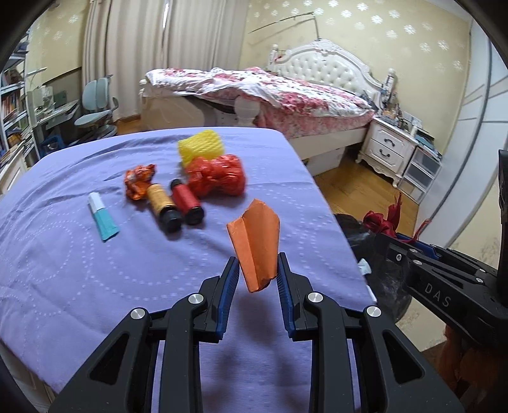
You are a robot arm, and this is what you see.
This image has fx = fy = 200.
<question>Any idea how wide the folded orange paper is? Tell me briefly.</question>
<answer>My estimate is 1.1 in.</answer>
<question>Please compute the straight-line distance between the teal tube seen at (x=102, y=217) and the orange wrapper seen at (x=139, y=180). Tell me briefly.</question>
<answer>I'd say 2.6 in.</answer>
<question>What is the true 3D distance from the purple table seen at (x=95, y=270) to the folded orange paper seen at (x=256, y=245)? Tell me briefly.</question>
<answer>Somewhere around 6.5 in.</answer>
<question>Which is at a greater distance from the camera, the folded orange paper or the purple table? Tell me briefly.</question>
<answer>The purple table is further.</answer>
